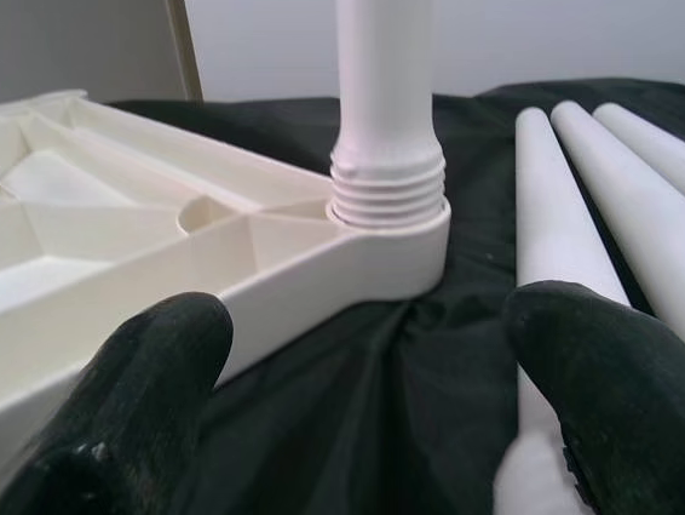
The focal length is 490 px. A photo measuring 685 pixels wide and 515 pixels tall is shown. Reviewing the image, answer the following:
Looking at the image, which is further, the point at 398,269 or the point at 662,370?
the point at 398,269

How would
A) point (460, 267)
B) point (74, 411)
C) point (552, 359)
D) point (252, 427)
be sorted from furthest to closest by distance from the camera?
point (460, 267), point (252, 427), point (552, 359), point (74, 411)

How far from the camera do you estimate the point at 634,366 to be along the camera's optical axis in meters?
0.067

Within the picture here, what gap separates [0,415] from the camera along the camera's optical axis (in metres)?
0.109

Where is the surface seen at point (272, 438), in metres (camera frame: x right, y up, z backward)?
(-0.020, -0.051, -0.137)

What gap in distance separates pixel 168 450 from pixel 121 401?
1.3 centimetres

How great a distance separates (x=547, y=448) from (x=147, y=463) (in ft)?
0.232

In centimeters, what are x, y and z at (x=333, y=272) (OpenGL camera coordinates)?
(-0.3, -0.5, -17.8)

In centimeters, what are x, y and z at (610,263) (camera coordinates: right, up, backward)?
(9.9, -0.2, -18.3)

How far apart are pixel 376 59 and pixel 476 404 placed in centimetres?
11.3

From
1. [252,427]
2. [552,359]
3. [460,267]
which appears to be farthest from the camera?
[460,267]

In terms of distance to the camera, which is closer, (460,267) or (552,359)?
(552,359)

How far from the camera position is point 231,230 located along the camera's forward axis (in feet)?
0.668

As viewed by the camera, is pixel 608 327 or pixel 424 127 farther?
pixel 424 127

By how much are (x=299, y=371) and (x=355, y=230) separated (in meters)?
0.055

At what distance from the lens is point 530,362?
9.1 cm

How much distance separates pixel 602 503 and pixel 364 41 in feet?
0.466

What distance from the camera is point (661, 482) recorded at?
6.2 cm

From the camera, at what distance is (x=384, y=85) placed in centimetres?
16.8

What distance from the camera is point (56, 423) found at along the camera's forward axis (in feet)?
0.185

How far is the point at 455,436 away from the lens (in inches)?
5.17

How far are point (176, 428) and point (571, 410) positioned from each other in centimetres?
6.2

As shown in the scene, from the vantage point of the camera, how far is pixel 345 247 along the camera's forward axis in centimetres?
17.9
